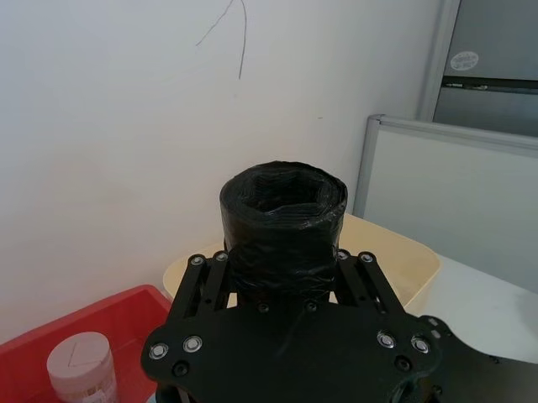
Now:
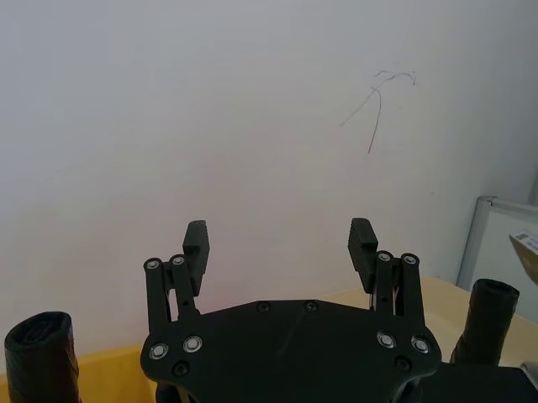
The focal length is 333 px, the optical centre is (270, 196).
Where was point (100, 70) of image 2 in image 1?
out of view
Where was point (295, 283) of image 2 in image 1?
[175, 238]
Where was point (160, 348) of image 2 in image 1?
on the gripper
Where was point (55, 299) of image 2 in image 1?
out of view
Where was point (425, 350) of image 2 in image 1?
on the gripper
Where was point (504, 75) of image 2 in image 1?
out of view
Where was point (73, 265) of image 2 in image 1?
out of view
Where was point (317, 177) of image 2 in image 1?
[177, 114]
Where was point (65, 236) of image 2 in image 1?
out of view
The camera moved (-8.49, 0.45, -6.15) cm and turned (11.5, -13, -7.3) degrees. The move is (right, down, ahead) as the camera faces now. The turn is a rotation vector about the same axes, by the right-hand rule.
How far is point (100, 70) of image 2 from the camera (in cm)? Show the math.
Same point in image 1: out of view, so can't triangulate
Depth by eye ≈ 33.9 cm
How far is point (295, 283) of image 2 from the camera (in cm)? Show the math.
Same point in image 1: (175, 238)
Lens distortion: small
Corrected for the turn = (175, 238) rotated by (-11.5, 13, 7.3) degrees = (242, 298)
Parallax in x = 242 - 295 = -53 px
Pixels from centre = 242 - 270 = -28 px
Depth = (focal length · move right - pixels from centre · move ahead) / parallax = (333 · (-8.49) - (-28) · (-6.15)) / (-53) = (-2827.17 - 172.2) / (-53) = -2999.37 / (-53) = 56.6 cm
